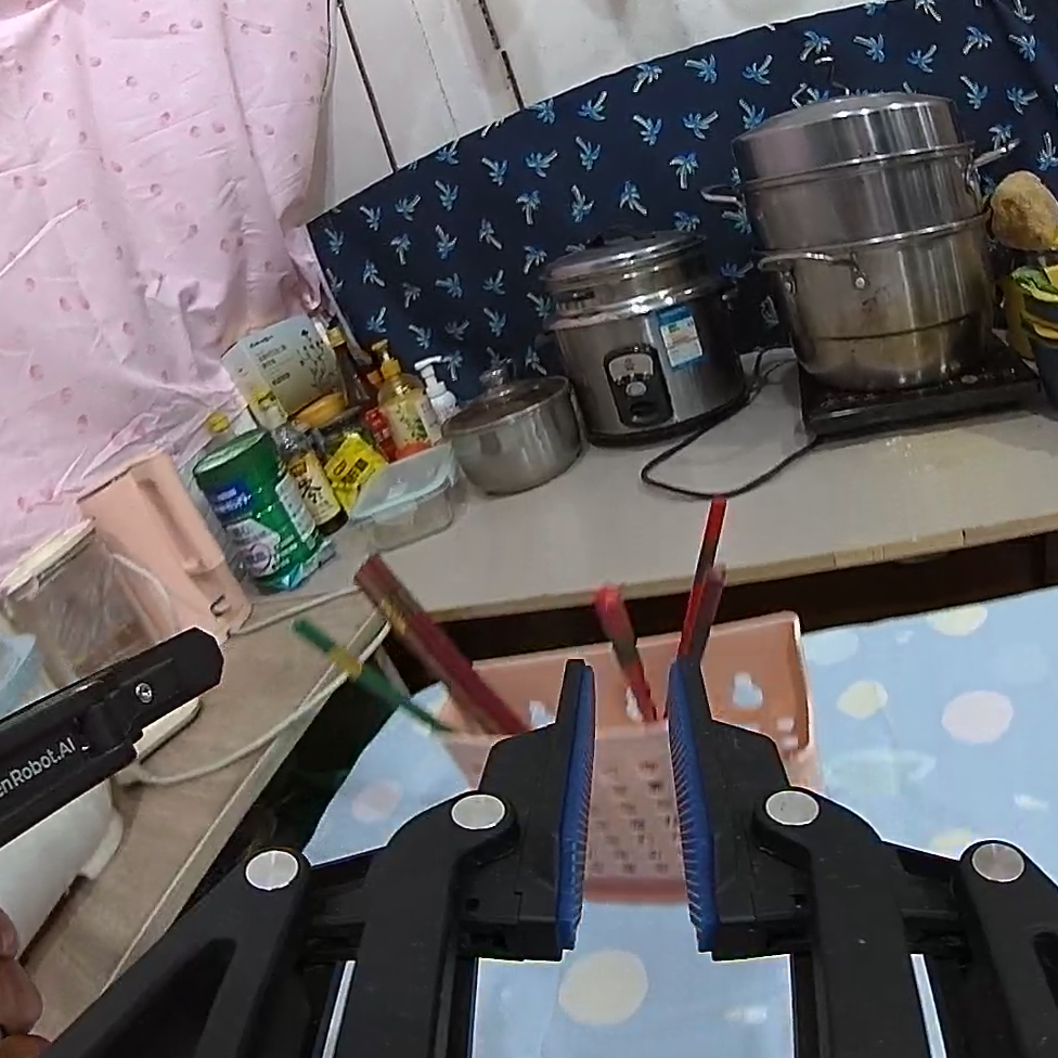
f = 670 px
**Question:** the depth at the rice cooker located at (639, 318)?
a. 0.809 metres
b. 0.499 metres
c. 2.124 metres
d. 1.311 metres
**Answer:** a

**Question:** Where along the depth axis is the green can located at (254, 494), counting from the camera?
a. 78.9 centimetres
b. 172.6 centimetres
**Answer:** a

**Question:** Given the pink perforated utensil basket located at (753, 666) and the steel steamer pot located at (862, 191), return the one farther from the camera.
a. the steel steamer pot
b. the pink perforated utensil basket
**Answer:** a

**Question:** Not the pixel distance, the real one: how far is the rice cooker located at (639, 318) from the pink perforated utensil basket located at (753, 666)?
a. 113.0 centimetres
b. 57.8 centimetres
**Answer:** b

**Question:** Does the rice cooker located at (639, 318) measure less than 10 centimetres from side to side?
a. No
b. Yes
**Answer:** a

